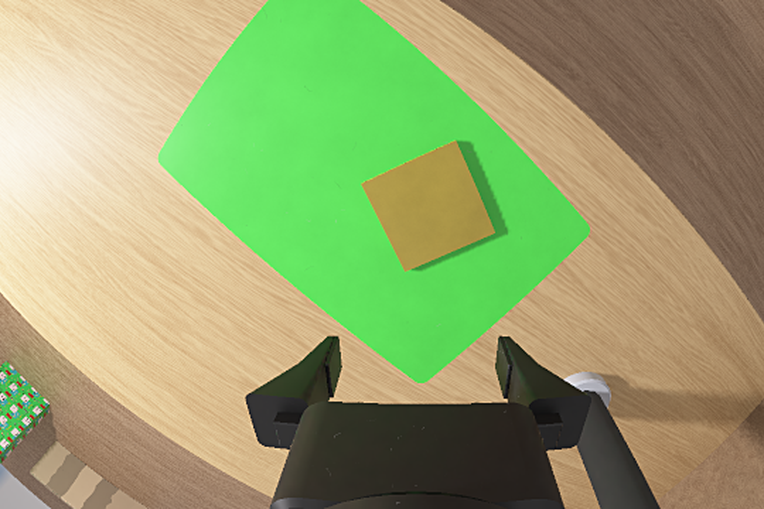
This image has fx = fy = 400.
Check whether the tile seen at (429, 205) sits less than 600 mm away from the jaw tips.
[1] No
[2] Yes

[2] Yes

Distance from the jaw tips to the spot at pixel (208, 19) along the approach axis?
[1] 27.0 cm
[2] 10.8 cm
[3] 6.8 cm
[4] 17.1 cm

[1] 27.0 cm

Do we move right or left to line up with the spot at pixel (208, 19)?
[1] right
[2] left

[2] left

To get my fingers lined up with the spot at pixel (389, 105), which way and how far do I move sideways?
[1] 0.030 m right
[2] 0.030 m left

[2] 0.030 m left

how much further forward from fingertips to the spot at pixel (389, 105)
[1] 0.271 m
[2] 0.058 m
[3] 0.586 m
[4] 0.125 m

[1] 0.271 m

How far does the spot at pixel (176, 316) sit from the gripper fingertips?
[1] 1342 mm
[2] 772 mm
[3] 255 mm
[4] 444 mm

[4] 444 mm

